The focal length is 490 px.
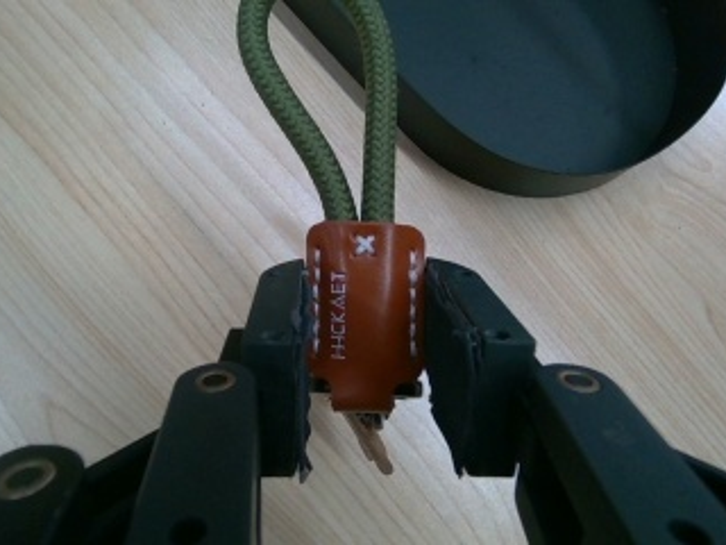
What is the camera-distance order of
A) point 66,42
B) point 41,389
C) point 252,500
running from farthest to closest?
point 66,42, point 41,389, point 252,500

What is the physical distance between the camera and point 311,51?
0.726 feet

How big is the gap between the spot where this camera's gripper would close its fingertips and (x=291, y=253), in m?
0.097

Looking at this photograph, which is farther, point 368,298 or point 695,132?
point 695,132

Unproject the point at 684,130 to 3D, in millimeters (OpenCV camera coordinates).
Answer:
(129, -57, 208)

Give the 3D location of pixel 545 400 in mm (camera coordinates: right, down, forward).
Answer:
(25, 18, 69)

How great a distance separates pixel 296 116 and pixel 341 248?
0.027 metres

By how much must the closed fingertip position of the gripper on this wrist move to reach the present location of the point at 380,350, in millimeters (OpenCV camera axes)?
(3, 9, -17)

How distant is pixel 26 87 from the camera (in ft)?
0.648

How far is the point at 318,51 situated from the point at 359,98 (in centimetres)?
2.9

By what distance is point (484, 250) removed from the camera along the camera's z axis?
21.7cm

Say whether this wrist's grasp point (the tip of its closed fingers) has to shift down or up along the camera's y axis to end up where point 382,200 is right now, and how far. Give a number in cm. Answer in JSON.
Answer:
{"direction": "up", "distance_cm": 2.1}

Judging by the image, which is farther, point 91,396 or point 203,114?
point 203,114

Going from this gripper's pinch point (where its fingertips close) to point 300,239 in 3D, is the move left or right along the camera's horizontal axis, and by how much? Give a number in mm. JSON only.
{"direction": "left", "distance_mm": 26}

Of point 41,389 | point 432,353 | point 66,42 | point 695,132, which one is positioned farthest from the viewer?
point 695,132

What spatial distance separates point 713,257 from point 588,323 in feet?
0.228

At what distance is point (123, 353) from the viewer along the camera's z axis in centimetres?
18.5

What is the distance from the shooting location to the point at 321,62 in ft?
0.725

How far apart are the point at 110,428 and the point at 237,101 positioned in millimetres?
144

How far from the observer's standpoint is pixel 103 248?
19.1cm

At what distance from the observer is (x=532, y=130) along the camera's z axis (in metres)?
0.229

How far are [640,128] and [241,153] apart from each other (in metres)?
0.183

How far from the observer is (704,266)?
9.16 inches

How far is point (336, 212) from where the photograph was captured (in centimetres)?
9.8

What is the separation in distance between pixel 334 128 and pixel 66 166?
11.4 centimetres

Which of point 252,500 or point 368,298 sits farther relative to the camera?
point 368,298

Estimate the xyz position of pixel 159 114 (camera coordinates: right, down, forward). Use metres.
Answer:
(-0.087, -0.068, 0.205)
